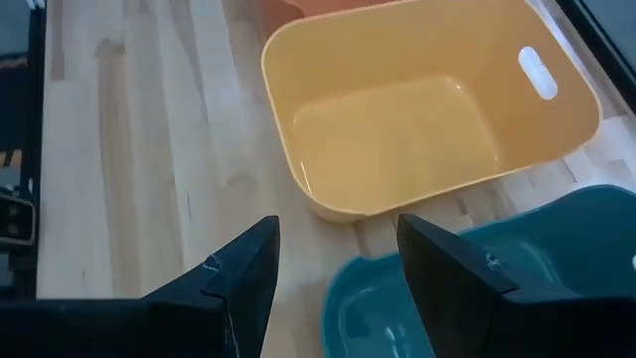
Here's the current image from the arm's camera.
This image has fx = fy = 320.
1. How far back from the lens is the point at (392, 27)? Roughly is fine. Answer in a sentence.
The point at (392, 27) sits 13 inches from the camera.
2. Length of the straight line joining the point at (238, 268) and the point at (395, 17)? Roughly is fine. Answer in a sentence.
The point at (395, 17) lies at a distance from the point at (238, 268) of about 13 inches.
3. In this picture, how far from the camera is the point at (203, 144)? Roughly is fine. Answer in a sentence.
The camera sees the point at (203, 144) at a depth of 15 inches.
4. What is the Euclidean distance between the point at (498, 16) and the point at (203, 144)? Roughly is fine. Answer in a sentence.
The actual distance between the point at (498, 16) and the point at (203, 144) is close to 14 inches.
5. how much further back is the point at (170, 102) compared to the point at (395, 17)
Roughly is fine. Answer in a sentence.
The difference in camera distance, the point at (170, 102) minus the point at (395, 17), is 3 inches.
6. camera to the point at (498, 16) distance pls
Roughly is fine. Answer in a sentence.
The range from the camera to the point at (498, 16) is 13 inches.
